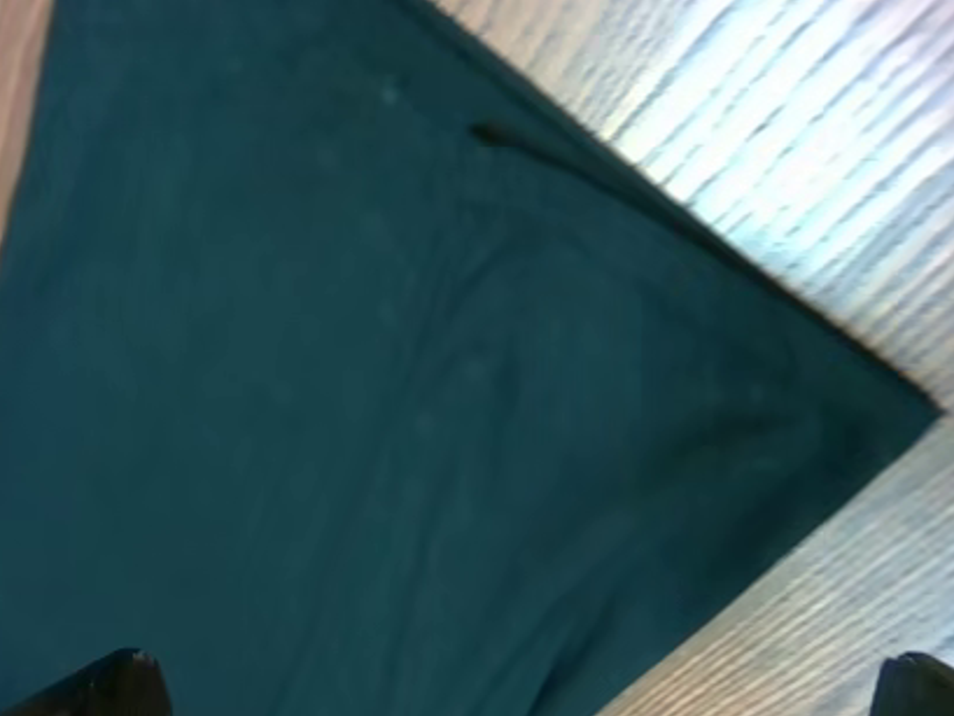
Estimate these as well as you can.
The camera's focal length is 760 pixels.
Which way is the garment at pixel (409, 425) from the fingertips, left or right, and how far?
0.040 meters to the left, approximately.
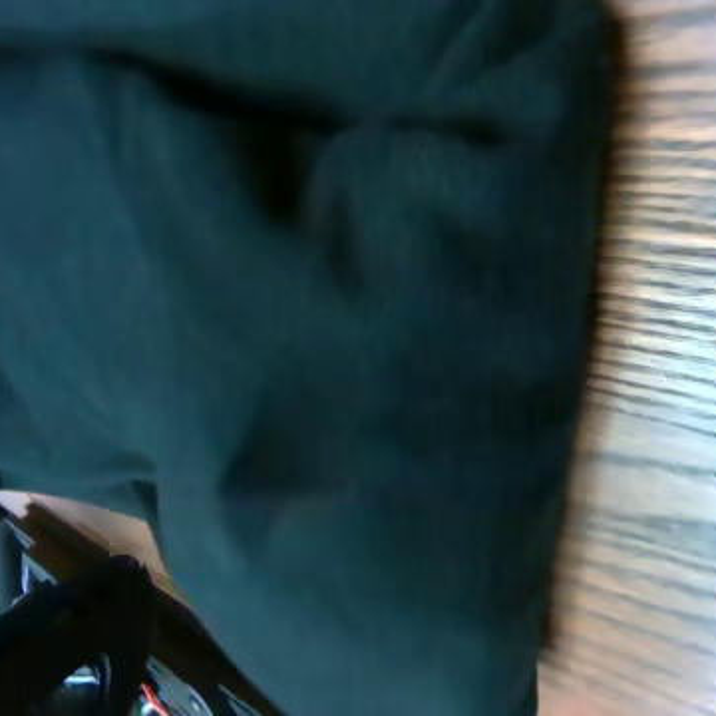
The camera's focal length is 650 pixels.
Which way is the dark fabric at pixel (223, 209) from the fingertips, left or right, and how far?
0.039 meters to the left, approximately.
